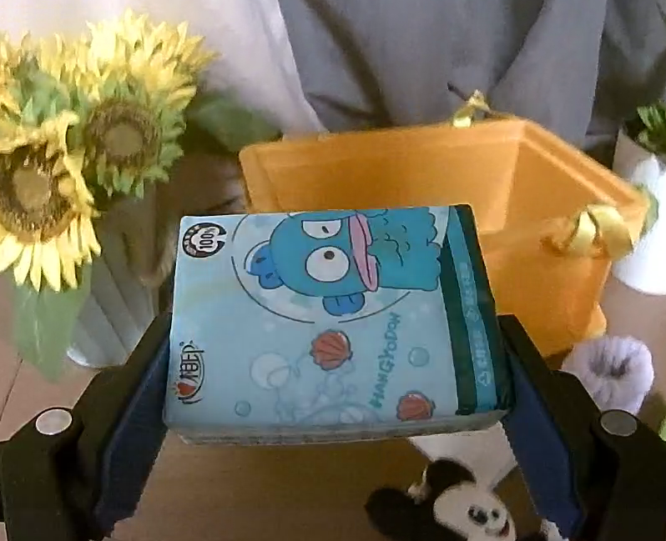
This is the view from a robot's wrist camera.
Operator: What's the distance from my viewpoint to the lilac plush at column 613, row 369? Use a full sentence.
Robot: By my estimate, the lilac plush at column 613, row 369 is 33.7 centimeters from the camera.
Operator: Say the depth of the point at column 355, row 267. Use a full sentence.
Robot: Measured from the camera, the point at column 355, row 267 is 10.3 centimeters away.
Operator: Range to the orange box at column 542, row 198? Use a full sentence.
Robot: The estimated depth of the orange box at column 542, row 198 from the camera is 45.4 centimeters.
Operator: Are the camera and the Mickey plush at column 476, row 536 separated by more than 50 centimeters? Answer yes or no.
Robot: No
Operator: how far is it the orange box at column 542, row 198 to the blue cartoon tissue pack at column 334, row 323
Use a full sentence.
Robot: The 3D distance between the orange box at column 542, row 198 and the blue cartoon tissue pack at column 334, row 323 comes to 41.5 centimeters.
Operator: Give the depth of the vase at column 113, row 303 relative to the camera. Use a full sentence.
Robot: The range from the camera to the vase at column 113, row 303 is 36.1 centimeters.
